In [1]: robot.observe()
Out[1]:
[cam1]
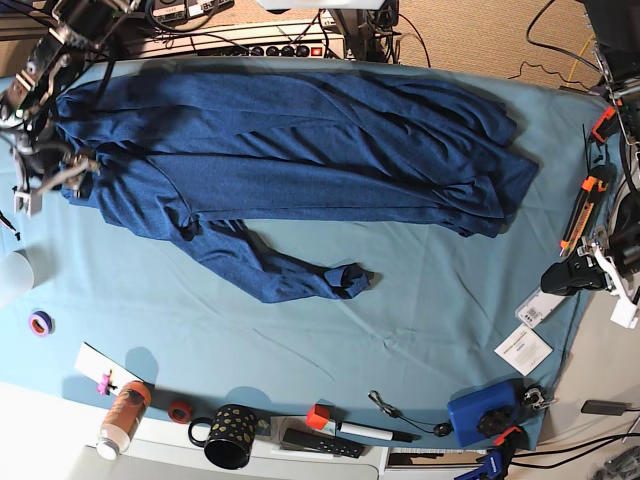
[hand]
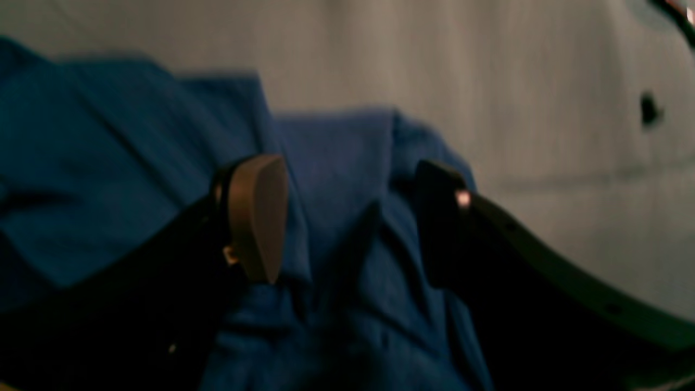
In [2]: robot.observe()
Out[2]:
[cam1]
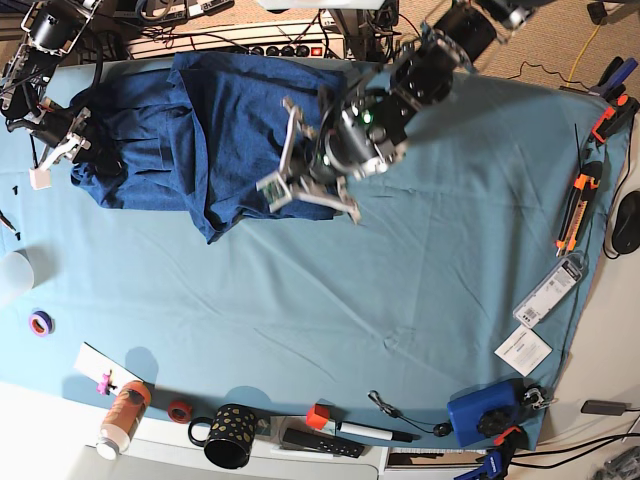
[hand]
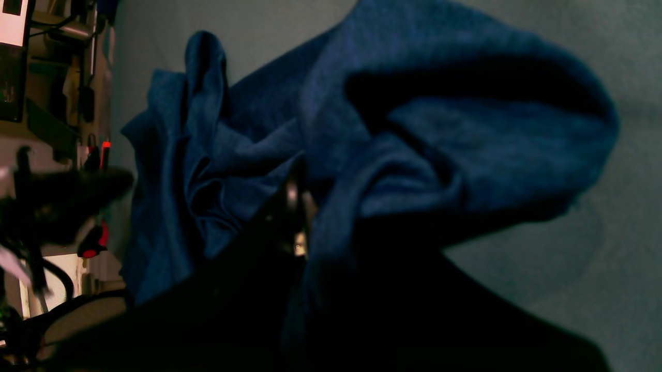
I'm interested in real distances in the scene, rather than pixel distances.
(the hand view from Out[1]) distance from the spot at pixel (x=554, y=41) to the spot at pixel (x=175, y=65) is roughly 0.20 m
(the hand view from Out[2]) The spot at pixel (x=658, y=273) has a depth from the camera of 0.07 m.
